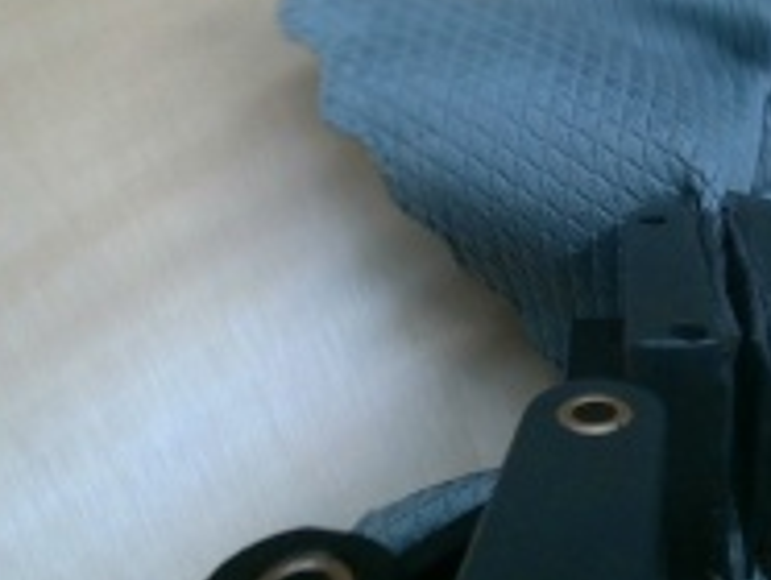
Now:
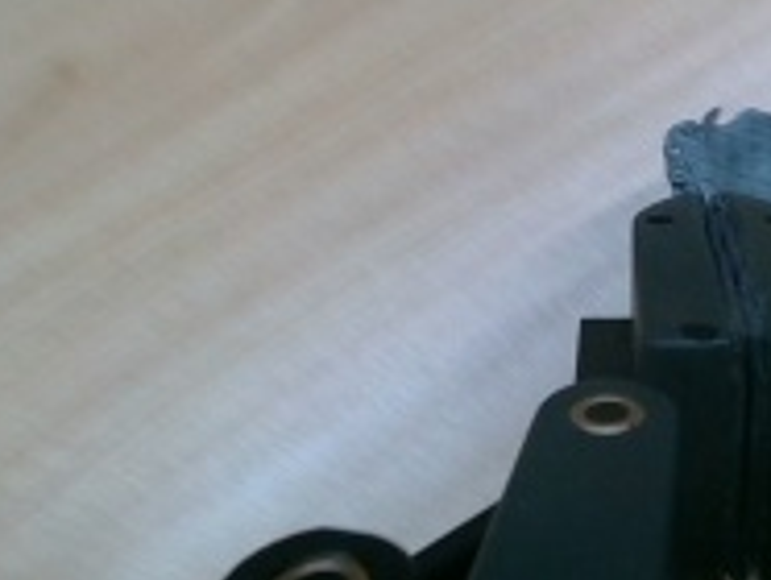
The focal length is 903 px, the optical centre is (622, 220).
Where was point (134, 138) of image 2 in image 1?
out of view
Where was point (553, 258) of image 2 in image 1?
[43, 221]
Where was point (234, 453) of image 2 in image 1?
out of view
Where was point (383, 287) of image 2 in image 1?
out of view
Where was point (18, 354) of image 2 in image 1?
out of view
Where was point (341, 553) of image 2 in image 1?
on the gripper
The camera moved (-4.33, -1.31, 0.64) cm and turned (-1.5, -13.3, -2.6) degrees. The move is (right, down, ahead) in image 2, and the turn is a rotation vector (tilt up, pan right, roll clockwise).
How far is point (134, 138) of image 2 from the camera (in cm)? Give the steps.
In image 1: out of view, so can't triangulate
Depth ≈ 16.3 cm
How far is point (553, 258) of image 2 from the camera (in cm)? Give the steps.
In image 1: (43, 221)
Lens distortion: small
Corrected for the turn = (43, 221) rotated by (1.5, 13.3, 2.6) degrees = (305, 179)
Parallax in x = 305 − 553 = -248 px
Pixels from centre = 305 − 622 = -317 px
Depth = (focal length × move right − pixels from centre × move ahead) / parallax = (903 × (-4.33) − (-317) × 0.64) / (-248) = (-3909.99 − (-202.88)) / (-248) = -3707.11 / (-248) = 14.9 cm
